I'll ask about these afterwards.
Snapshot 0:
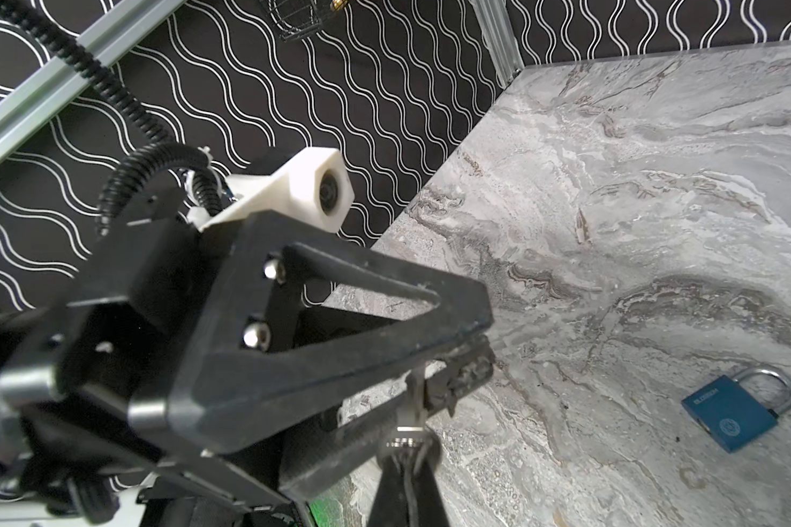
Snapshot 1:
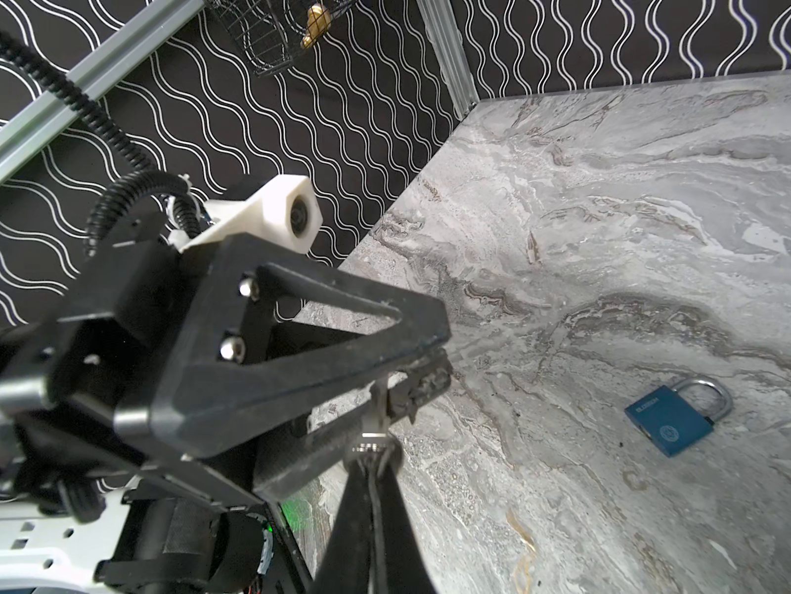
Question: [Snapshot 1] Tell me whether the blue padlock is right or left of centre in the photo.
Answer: right

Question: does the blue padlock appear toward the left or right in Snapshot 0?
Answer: right

